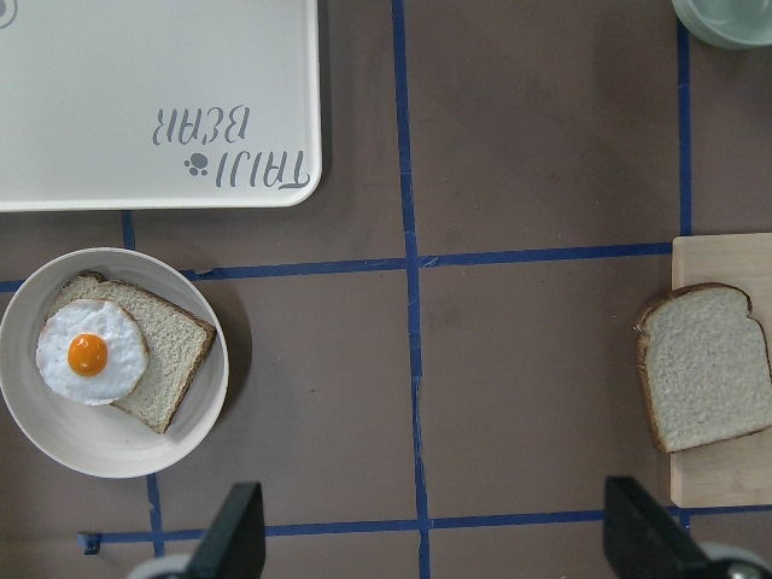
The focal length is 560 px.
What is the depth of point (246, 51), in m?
0.470
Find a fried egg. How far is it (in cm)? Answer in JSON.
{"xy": [92, 350], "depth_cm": 46.1}
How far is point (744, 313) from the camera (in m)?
0.461
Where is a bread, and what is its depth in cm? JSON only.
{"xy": [703, 362], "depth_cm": 46.8}
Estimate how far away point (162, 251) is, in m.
0.488
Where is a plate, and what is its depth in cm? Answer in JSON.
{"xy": [98, 440], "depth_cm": 49.8}
